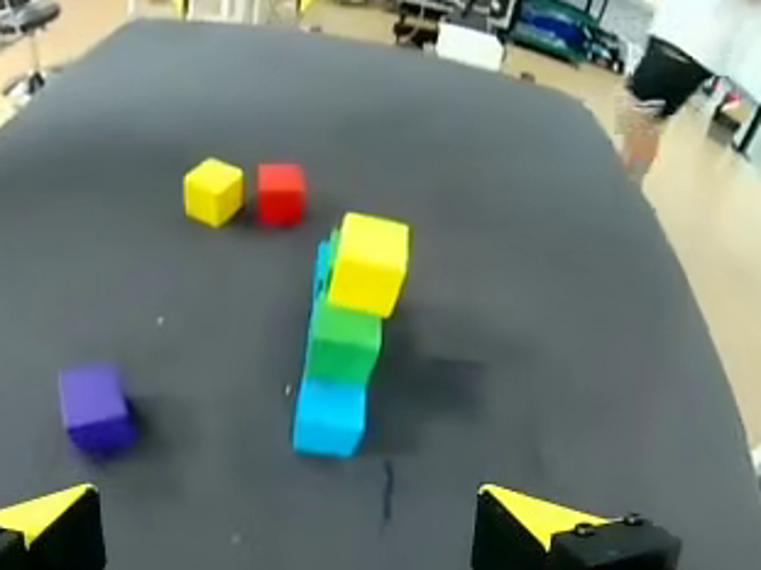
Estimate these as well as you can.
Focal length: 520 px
To approach the purple cube at pixel 91,402 from the side facing the yellow cube at pixel 375,245, do I come in from the right or left, in the camera view? right
If the photo were mistakenly rotated 180 degrees and then flipped left-to-right, which side of centre would the purple cube at pixel 91,402 be on, left or right? left
Suppose you list the objects from nearest to farthest relative to the camera. Is the yellow cube at pixel 375,245 listed earlier than the small red cube at pixel 282,184? yes
A rope from the camera is just long enough to reach the yellow cube at pixel 375,245. Would it reach the small red cube at pixel 282,184 too? no
